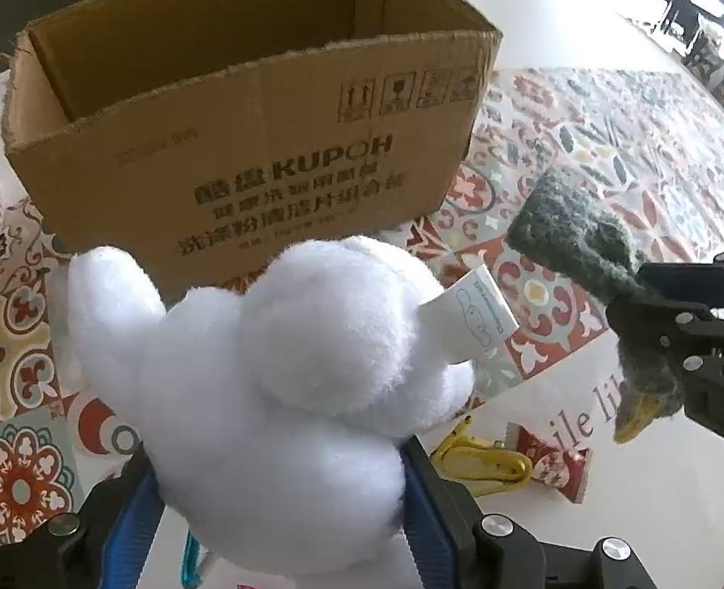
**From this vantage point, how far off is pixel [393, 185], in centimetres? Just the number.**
25.4

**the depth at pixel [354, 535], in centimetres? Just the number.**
8.6

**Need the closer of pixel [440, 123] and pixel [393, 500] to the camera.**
pixel [393, 500]

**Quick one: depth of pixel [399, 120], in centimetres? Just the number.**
20.5

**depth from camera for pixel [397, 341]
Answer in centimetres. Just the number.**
8.6

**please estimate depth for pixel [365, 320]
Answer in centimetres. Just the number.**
8.3

